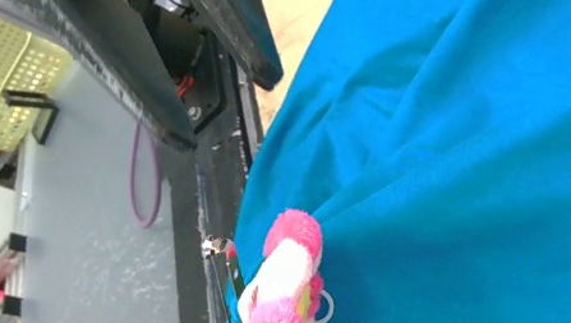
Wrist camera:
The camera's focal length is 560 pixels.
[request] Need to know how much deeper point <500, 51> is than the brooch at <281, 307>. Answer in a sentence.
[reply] The depth offset of point <500, 51> relative to the brooch at <281, 307> is 0.217 m.
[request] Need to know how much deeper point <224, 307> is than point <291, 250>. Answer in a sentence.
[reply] The depth offset of point <224, 307> relative to point <291, 250> is 0.318 m.
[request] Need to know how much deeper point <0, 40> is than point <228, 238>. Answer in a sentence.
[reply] The depth offset of point <0, 40> relative to point <228, 238> is 0.639 m.
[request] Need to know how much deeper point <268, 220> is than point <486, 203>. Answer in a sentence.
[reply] The depth offset of point <268, 220> relative to point <486, 203> is 0.145 m.
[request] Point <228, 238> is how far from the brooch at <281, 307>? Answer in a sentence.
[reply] The direct distance between the brooch at <281, 307> and point <228, 238> works out to 0.361 m.
